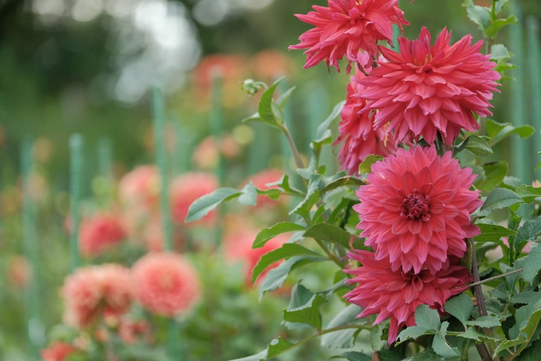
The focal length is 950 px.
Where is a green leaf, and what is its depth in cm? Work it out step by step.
Pixel: (279, 256)
Edge pixels: (251, 270), (312, 250)
Size in pixels = sqrt((312 - 251)^2 + (270 - 250)^2) = 64 px
Real size: about 7.7 cm
Depth = focal length * real size / size in pixels = 950 * 7.7 / 64 = 114.3 cm
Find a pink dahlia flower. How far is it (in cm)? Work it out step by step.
Pixel: (431, 87)
Edge pixels: (360, 97), (498, 73)
Size in pixels = sqrt((498 - 360)^2 + (97 - 73)^2) = 140 px
Real size: about 14.5 cm
Depth = focal length * real size / size in pixels = 950 * 14.5 / 140 = 98.4 cm
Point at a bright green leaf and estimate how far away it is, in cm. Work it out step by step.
Pixel: (210, 203)
Edge pixels: (186, 216), (237, 189)
Size in pixels = sqrt((237 - 186)^2 + (216 - 189)^2) = 58 px
Real size: about 7.1 cm
Depth = focal length * real size / size in pixels = 950 * 7.1 / 58 = 116.3 cm
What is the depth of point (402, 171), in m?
0.971
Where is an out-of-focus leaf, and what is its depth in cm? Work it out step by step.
Pixel: (275, 232)
Edge pixels: (251, 246), (303, 225)
Size in pixels = sqrt((303 - 251)^2 + (246 - 225)^2) = 56 px
Real size: about 6.5 cm
Depth = focal length * real size / size in pixels = 950 * 6.5 / 56 = 110.3 cm
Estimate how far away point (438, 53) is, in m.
0.982
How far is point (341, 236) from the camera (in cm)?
109.7
